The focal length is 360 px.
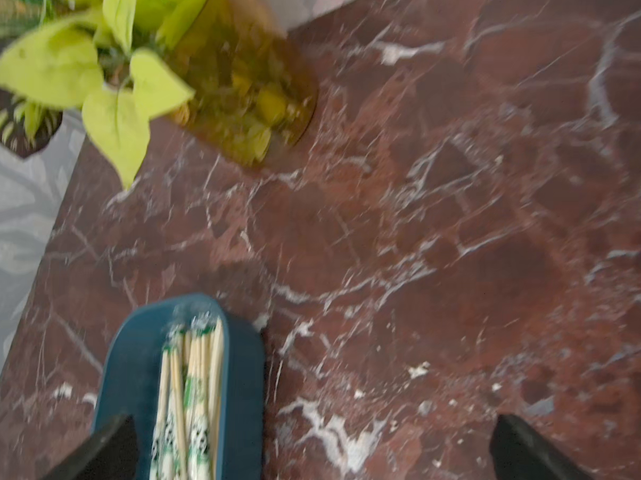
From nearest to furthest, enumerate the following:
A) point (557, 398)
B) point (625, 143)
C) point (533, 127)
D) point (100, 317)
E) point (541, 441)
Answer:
point (541, 441)
point (557, 398)
point (625, 143)
point (533, 127)
point (100, 317)

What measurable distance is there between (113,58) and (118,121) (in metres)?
0.043

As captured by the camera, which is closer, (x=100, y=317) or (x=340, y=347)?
(x=340, y=347)

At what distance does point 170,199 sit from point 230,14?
26.8 centimetres

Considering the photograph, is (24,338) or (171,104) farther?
(24,338)

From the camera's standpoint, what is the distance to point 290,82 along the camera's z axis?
38.2 cm

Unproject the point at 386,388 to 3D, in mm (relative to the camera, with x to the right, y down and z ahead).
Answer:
(49, 104, 276)

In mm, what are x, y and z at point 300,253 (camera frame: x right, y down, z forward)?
(-21, 12, 356)

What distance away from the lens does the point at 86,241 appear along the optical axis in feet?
1.929

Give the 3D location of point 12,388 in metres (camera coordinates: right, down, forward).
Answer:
(-0.487, 0.218, 0.563)

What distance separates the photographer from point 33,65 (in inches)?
8.76

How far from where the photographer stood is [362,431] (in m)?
0.275

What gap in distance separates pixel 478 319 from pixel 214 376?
0.228 meters

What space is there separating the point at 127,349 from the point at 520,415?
349mm

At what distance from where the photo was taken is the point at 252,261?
0.387 m

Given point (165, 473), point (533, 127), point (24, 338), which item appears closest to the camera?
point (533, 127)

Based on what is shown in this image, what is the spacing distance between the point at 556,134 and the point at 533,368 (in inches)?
6.27

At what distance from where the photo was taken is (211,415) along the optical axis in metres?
0.320

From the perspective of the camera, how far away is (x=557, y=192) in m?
0.258

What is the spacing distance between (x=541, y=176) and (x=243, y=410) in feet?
0.920

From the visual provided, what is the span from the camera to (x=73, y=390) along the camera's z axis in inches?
18.82

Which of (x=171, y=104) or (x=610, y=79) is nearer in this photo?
(x=171, y=104)

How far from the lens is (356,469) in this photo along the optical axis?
269 millimetres
